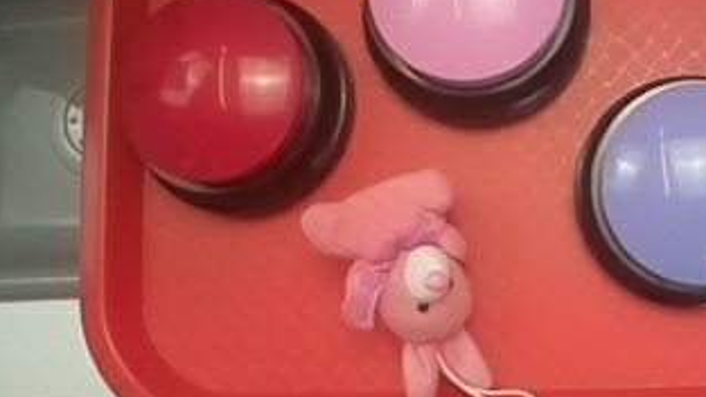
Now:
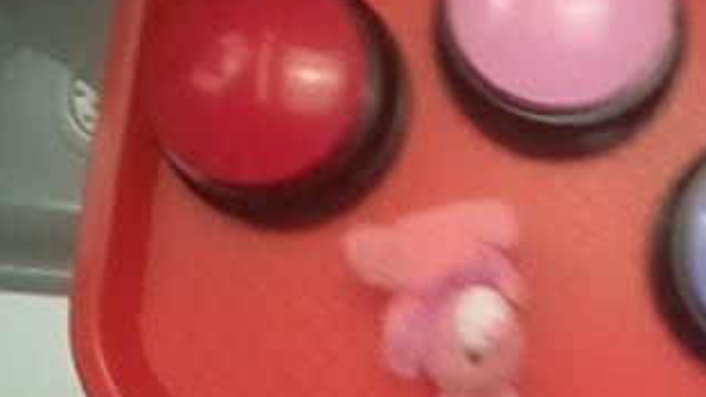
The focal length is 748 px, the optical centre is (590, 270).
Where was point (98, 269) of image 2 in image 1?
[99, 271]
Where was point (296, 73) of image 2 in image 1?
[249, 79]
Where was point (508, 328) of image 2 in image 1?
[451, 279]
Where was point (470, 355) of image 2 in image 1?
[420, 306]
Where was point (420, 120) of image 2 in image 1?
[362, 107]
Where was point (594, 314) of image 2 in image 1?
[535, 262]
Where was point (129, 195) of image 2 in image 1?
[120, 202]
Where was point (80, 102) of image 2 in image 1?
[73, 128]
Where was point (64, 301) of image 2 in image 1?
[76, 302]
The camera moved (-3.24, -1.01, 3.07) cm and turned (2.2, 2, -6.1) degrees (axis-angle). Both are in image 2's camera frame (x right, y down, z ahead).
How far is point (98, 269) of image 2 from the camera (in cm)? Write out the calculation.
In image 1: (99, 271)
Lens distortion: too large to triangulate
Depth ~ 23.2 cm
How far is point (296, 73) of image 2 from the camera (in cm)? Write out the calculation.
In image 1: (249, 79)
Lens distortion: too large to triangulate
Depth ~ 22.2 cm
